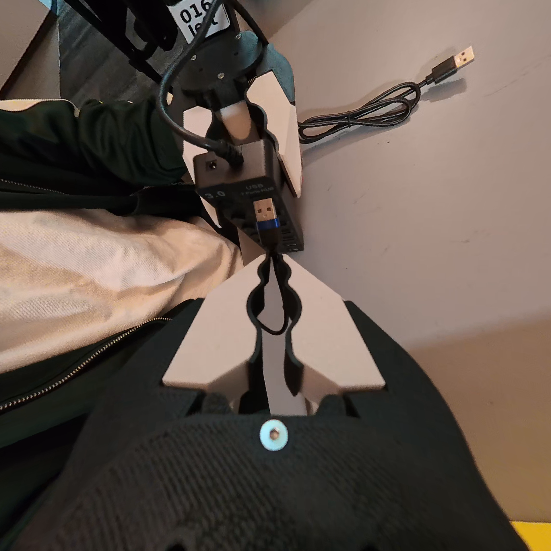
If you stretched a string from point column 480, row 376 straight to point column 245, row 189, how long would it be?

9.7 inches

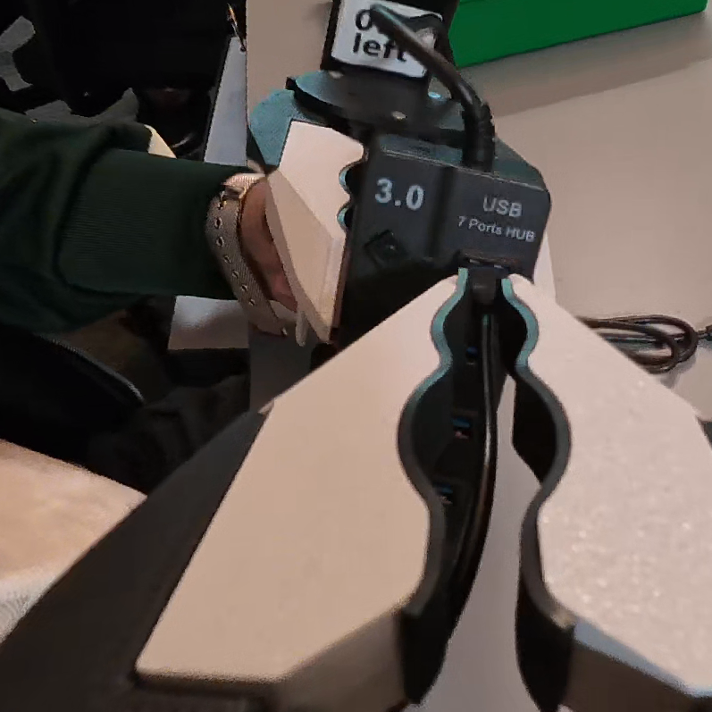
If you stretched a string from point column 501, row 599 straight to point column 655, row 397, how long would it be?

8.0 inches

